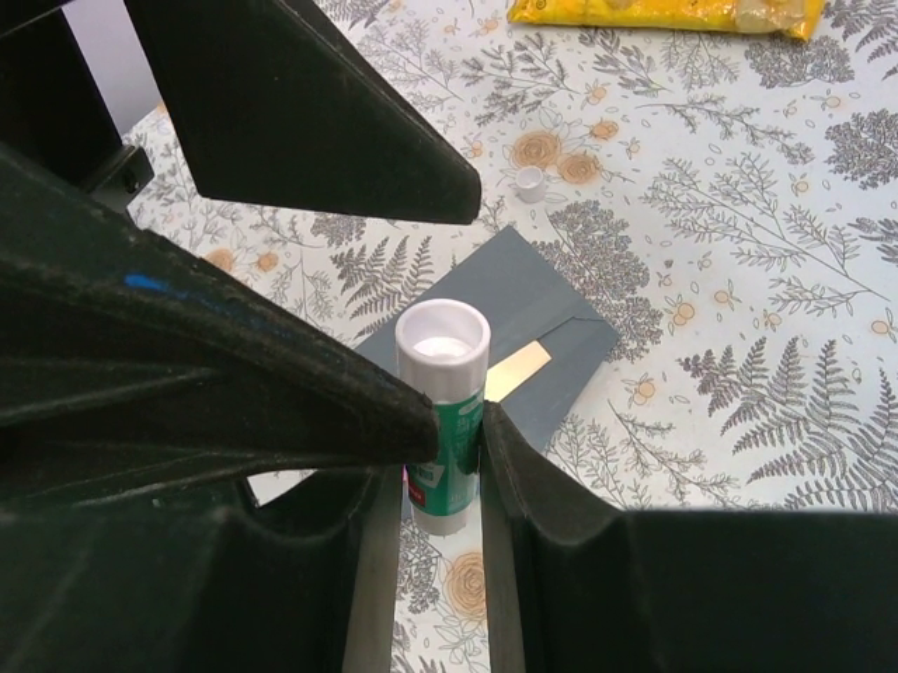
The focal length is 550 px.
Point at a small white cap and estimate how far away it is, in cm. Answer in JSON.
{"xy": [531, 178], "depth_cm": 42.1}
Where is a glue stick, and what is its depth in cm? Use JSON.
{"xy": [441, 332], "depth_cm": 11.7}
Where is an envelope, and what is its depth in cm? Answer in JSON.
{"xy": [528, 304], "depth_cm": 39.9}
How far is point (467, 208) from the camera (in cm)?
13.9
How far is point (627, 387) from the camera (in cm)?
35.8
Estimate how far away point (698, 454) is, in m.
0.332
